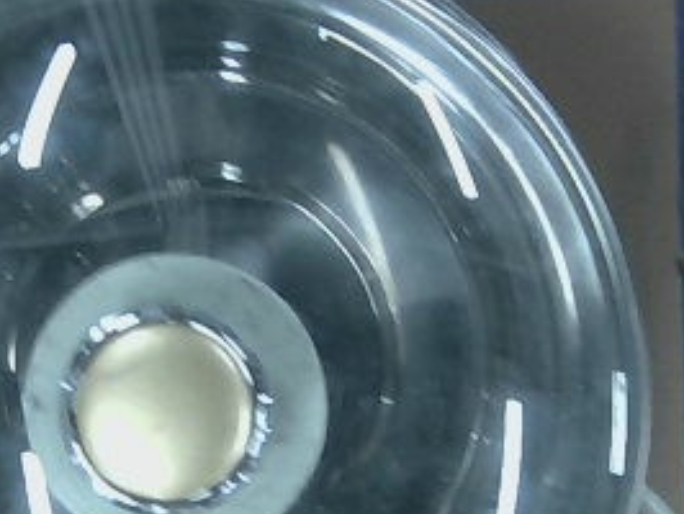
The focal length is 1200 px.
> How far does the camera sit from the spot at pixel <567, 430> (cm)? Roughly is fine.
~33 centimetres
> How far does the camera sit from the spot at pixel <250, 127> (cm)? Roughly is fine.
~39 centimetres
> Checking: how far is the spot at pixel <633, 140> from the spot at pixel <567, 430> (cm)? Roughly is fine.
~16 centimetres
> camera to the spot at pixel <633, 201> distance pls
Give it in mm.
~453 millimetres
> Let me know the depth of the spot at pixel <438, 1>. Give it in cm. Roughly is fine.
~32 centimetres
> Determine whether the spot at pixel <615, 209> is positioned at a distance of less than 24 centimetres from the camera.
No
